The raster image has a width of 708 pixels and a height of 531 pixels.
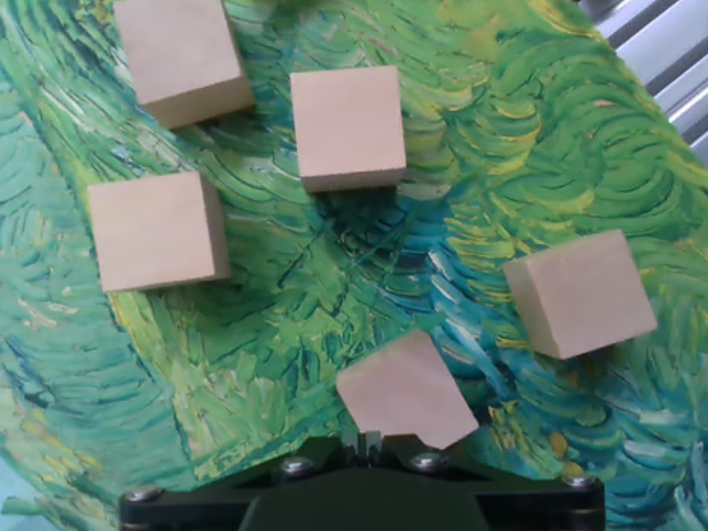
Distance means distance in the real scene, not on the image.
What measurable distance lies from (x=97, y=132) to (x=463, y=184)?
0.23 meters

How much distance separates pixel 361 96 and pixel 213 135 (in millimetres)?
110

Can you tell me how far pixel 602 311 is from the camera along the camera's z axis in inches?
14.84

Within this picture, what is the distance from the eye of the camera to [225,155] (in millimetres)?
436

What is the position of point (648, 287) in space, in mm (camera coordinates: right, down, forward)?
(190, 14, 439)

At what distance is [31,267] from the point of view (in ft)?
1.42

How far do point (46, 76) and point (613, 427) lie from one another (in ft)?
1.38

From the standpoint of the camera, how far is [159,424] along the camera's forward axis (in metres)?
0.43

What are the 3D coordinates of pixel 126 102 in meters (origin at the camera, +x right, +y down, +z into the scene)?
(-0.143, -0.103, 0.436)

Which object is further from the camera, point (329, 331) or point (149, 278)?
point (329, 331)

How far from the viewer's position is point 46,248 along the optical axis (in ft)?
1.42

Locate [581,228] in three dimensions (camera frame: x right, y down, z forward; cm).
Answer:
(14.7, -2.4, 43.9)

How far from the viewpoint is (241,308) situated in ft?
1.42

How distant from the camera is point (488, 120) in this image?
0.44 metres

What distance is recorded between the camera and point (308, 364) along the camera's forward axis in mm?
432

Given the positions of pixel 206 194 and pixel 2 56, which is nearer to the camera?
pixel 206 194

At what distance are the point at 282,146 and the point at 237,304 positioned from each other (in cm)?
10.4

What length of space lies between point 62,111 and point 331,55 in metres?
0.17

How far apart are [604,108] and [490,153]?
8.1 cm

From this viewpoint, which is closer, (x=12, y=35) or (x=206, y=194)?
(x=206, y=194)

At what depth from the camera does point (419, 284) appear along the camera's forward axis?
436mm
